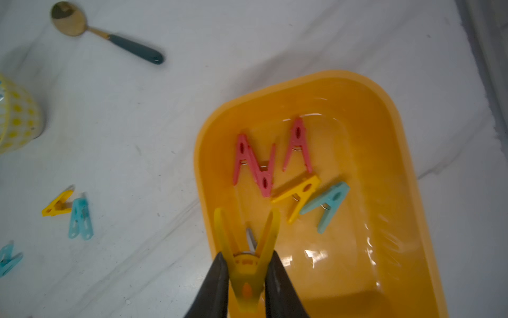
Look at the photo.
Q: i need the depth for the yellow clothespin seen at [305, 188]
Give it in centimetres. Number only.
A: 19.6
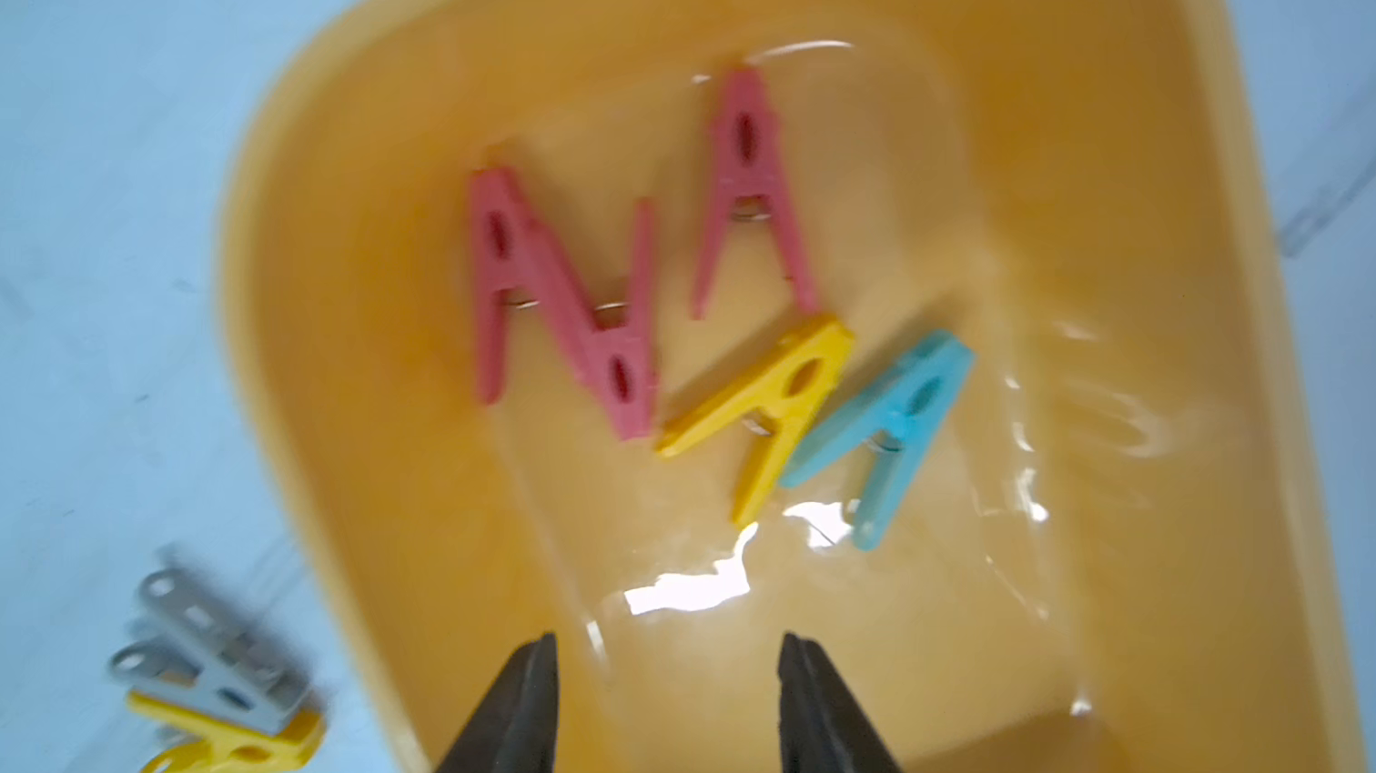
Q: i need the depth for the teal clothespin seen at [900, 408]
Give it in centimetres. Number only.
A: 15.2
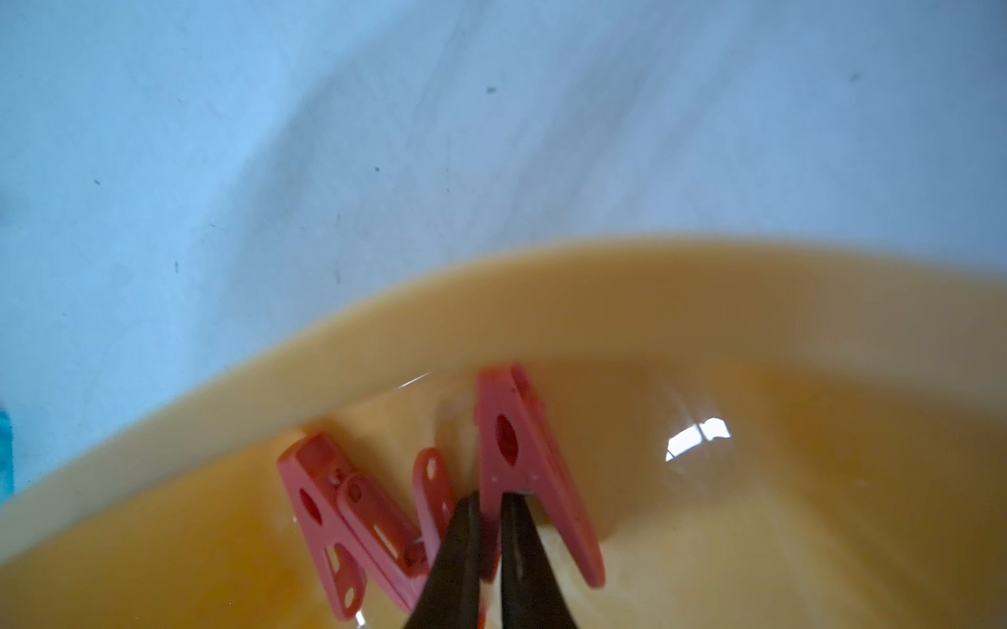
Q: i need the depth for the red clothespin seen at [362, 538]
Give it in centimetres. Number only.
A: 10.0
